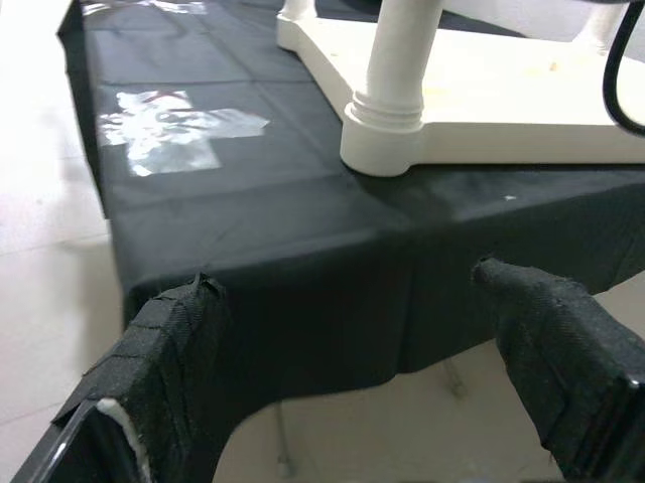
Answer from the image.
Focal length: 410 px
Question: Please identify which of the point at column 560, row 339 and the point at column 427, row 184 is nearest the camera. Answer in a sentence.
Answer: The point at column 560, row 339 sits closer.

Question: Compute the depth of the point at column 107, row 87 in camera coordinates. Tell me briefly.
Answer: 34.0 centimetres or so.

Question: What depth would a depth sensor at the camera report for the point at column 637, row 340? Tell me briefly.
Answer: About 6.6 centimetres from the camera.

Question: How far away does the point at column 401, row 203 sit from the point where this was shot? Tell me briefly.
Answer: 24.6 centimetres, roughly.

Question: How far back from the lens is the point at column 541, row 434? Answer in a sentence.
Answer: The point at column 541, row 434 sits about 7.6 centimetres away.

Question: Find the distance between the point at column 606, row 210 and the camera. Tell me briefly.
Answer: About 28.8 centimetres from the camera.

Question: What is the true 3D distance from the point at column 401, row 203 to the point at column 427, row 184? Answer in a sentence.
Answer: I'd say 3.3 centimetres.

